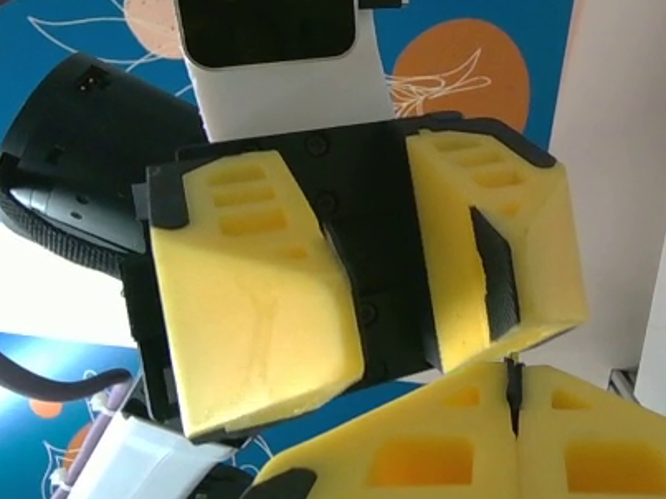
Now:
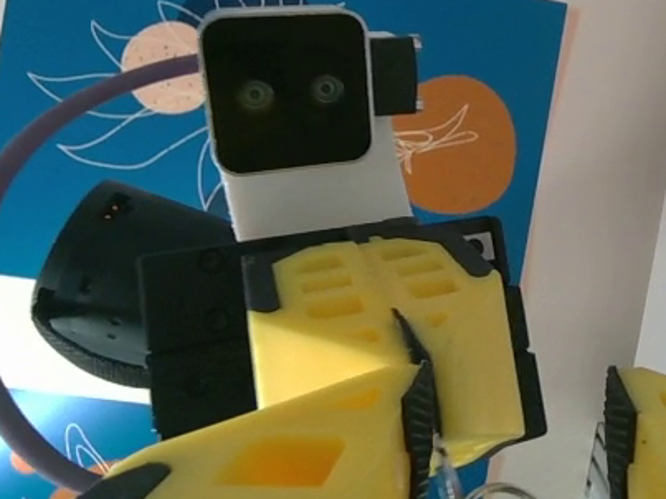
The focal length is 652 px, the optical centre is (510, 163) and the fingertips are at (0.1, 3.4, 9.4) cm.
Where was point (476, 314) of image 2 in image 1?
[549, 204]
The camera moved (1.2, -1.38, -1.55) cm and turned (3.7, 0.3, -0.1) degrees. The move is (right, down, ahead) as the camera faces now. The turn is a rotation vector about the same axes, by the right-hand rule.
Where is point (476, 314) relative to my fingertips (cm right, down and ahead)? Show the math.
Match in image 1: (549, 204)
Lens distortion: small
Corrected for the turn = (549, 204) rotated by (-3.7, -0.3, 0.1) degrees = (546, 247)
Shift in x = 546 - 476 = 70 px
Pixels from centre = 546 - 510 = 36 px
Depth = (focal length * move right - pixels from centre * move ahead) / shift = (652 * 1.2 - 36 * (-1.55)) / 70 = (782.4 - (-55.8)) / 70 = 838.2 / 70 = 12.0 cm
Right of the camera = (x - centre x) * depth / focal length = (476 - 510) * 12.0 / 652 = -0.6 cm
Down from the camera = (y - centre y) * depth / focal length = (314 - 163) * 12.0 / 652 = 2.8 cm
Offset = (right, down, depth) - fingertips = (-0.6, 2.8, 12.0) - (0.1, 3.4, 9.4) = (-0.7, -0.6, 2.6) cm
Between the fingers? no
